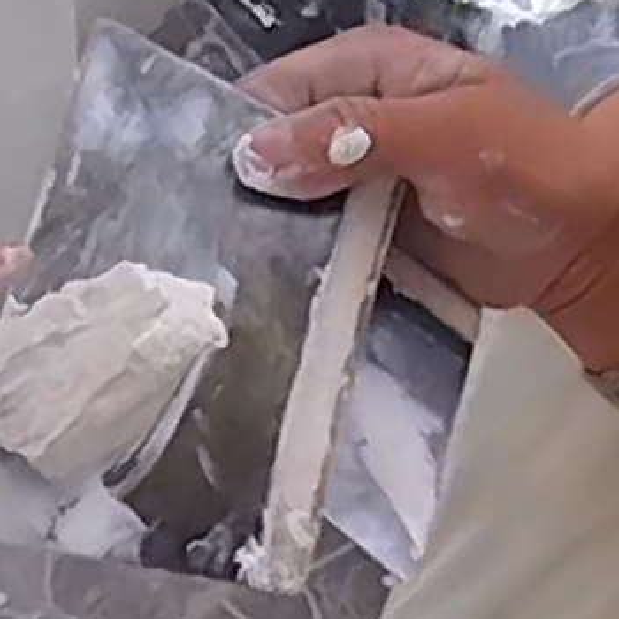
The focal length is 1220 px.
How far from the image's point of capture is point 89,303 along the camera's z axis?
0.305m

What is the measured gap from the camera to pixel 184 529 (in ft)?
1.025

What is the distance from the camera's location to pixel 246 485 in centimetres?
32.0

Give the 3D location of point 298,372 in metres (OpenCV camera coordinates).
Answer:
(-0.003, 0.017, 0.333)

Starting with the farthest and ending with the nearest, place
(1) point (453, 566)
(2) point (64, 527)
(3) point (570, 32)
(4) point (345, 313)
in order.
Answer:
1. (3) point (570, 32)
2. (1) point (453, 566)
3. (4) point (345, 313)
4. (2) point (64, 527)

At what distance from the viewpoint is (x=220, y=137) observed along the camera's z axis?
343mm

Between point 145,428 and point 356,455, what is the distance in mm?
72

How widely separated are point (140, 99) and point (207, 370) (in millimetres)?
79

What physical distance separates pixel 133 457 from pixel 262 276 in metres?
0.062

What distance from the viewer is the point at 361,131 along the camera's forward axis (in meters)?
0.332

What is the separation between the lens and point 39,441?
294mm

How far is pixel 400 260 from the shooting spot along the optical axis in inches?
15.44

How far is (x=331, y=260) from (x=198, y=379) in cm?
5.2

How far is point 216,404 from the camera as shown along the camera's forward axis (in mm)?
323

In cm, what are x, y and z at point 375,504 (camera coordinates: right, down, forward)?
(1.9, 5.6, 35.6)

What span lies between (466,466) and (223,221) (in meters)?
0.196

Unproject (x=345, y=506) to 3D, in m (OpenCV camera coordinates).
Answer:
(0.010, 0.056, 0.349)

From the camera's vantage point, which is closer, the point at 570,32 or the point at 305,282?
the point at 305,282

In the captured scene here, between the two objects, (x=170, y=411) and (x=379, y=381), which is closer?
(x=170, y=411)

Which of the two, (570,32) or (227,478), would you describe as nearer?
(227,478)

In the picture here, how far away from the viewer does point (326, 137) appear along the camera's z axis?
0.334 metres

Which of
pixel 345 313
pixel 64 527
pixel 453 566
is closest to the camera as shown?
pixel 64 527

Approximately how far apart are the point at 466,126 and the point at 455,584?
216mm
